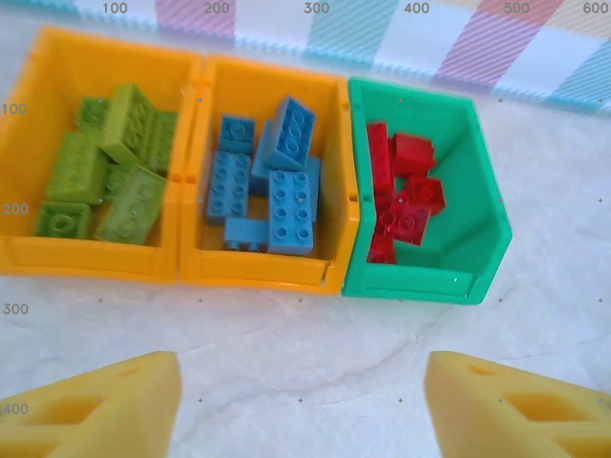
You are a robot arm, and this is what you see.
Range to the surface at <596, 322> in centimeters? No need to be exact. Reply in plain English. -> About 36 centimeters.
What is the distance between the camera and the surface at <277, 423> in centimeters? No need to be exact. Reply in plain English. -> I'd say 26 centimeters.
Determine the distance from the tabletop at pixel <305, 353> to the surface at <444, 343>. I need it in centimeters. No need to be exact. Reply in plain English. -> About 12 centimeters.
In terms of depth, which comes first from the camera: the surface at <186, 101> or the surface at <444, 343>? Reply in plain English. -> The surface at <186, 101> is in front.
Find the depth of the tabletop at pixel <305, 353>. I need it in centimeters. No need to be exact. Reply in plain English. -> Somewhere near 29 centimeters.
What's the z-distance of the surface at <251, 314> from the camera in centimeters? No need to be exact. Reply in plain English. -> About 30 centimeters.
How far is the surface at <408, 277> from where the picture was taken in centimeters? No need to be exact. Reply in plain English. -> Close to 29 centimeters.
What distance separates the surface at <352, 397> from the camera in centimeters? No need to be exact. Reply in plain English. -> I'd estimate 28 centimeters.
